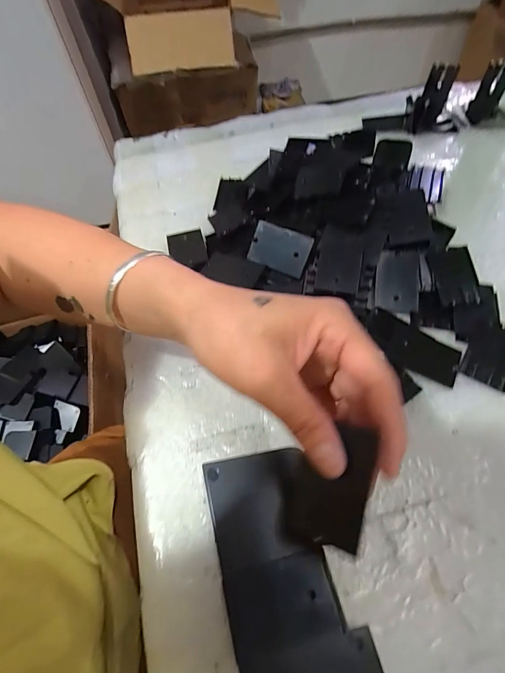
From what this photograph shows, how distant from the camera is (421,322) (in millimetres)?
305

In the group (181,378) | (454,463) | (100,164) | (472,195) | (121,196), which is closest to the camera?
(454,463)

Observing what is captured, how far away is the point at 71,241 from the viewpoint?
238 mm

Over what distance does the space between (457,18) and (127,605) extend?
2.015 metres

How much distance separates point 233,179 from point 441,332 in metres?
0.283

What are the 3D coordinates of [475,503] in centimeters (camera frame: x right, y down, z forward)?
(14.6, 11.0, 23.5)

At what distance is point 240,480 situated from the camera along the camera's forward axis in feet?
0.764

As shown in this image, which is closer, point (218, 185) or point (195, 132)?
point (218, 185)

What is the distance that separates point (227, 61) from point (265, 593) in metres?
1.302

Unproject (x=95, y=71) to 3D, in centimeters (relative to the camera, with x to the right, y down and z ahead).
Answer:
(-53.0, -89.8, 121.5)

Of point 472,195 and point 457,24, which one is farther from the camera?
point 457,24

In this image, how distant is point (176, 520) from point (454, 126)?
0.536m

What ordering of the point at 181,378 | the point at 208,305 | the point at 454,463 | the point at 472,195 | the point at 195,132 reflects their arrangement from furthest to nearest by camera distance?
the point at 195,132, the point at 472,195, the point at 181,378, the point at 454,463, the point at 208,305

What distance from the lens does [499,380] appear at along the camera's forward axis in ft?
0.903

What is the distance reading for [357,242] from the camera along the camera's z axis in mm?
320

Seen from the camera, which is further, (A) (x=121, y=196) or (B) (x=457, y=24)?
(B) (x=457, y=24)

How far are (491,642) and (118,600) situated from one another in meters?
0.267

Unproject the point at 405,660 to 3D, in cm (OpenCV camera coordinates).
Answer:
(8.5, 18.0, 19.9)

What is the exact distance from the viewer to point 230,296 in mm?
183

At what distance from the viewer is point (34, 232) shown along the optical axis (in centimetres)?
24.7

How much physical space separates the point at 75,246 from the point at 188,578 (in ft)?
0.734

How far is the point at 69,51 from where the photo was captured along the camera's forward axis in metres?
1.052

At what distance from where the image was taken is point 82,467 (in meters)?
0.340
